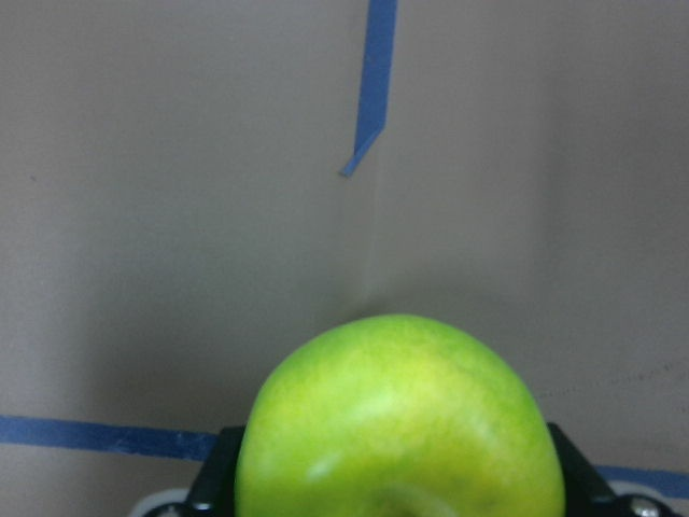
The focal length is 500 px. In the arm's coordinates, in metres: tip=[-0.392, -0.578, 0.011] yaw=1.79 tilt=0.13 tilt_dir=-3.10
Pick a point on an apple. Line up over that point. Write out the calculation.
Apple: pixel (393, 417)
Going straight down, the gripper lands at: (386, 439)
Gap right in the image ≈ -0.001 m
Gap up in the image ≈ 0.019 m
Image right, in the arm's axes = (cos(yaw), sin(yaw)) = (cos(1.79), sin(1.79)) = (-0.217, 0.976)
Image up, in the arm's axes = (-sin(yaw), cos(yaw)) = (-0.976, -0.217)
Move = gap right × image right + gap up × image up = -0.001 × (-0.217, 0.976) + 0.019 × (-0.976, -0.217) = (-0.018, -0.005) m
Goal = tip + move = (-0.392, -0.578) + (-0.018, -0.005) = (-0.410, -0.583) m
Length of the move = √((-0.018)² + (-0.005)²) = 0.019 m
Lined up already (within 0.02 m)? 0.019 < 0.02, so yes
